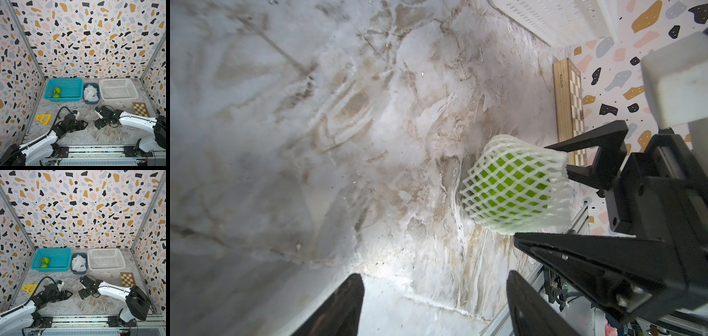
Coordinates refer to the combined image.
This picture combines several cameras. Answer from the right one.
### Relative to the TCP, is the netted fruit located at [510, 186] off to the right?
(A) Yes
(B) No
A

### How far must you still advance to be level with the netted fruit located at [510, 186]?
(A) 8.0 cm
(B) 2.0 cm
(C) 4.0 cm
A

